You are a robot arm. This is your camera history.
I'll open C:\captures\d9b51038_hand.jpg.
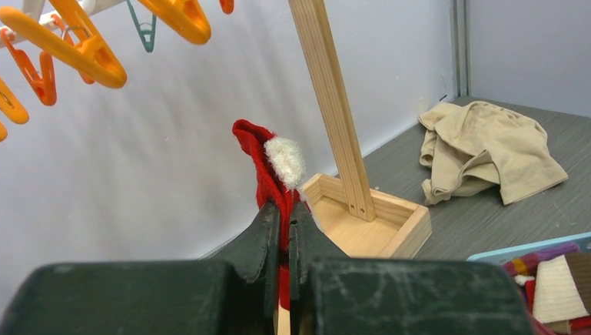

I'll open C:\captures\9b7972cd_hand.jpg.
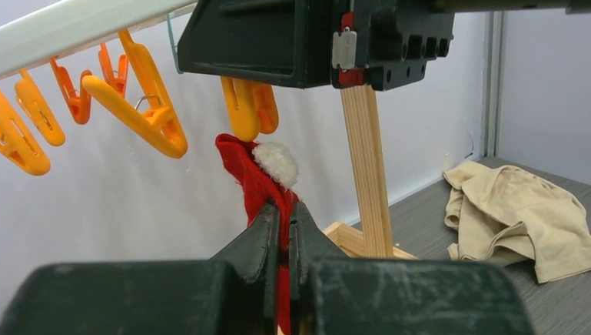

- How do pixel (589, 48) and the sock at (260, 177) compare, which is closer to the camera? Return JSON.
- {"value": "sock at (260, 177)"}
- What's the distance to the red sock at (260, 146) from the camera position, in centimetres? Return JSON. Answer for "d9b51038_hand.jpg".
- {"value_cm": 14.2}
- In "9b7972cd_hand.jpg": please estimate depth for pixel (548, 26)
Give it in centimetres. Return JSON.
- {"value_cm": 65.4}
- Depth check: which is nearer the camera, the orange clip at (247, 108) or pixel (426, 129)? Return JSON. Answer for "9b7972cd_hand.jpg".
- {"value": "orange clip at (247, 108)"}
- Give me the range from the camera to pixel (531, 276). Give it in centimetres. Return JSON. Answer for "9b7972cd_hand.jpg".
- {"value_cm": 49.7}
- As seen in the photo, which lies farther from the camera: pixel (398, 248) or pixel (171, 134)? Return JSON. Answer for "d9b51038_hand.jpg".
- {"value": "pixel (171, 134)"}
